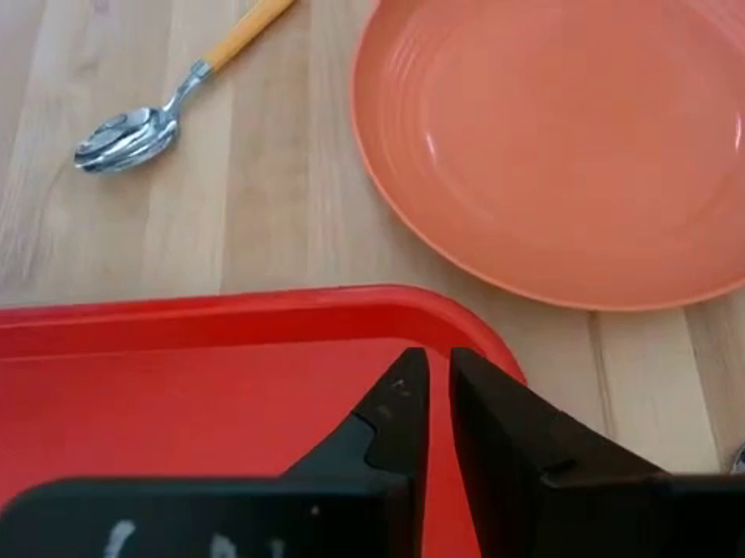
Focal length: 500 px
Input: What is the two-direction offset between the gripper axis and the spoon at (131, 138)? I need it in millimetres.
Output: 161 left, 36 up
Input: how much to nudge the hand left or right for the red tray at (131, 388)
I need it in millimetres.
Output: 147 left
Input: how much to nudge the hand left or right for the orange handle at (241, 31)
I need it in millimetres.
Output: 106 left
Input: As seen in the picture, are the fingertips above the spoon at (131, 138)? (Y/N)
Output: N
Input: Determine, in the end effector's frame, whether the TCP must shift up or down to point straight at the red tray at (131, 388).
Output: down
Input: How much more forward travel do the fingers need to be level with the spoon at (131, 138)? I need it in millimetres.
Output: 201
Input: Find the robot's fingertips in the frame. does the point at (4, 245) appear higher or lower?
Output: higher
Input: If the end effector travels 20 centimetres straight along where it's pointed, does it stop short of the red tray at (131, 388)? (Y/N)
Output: N
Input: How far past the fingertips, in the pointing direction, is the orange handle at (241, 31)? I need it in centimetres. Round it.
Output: 25
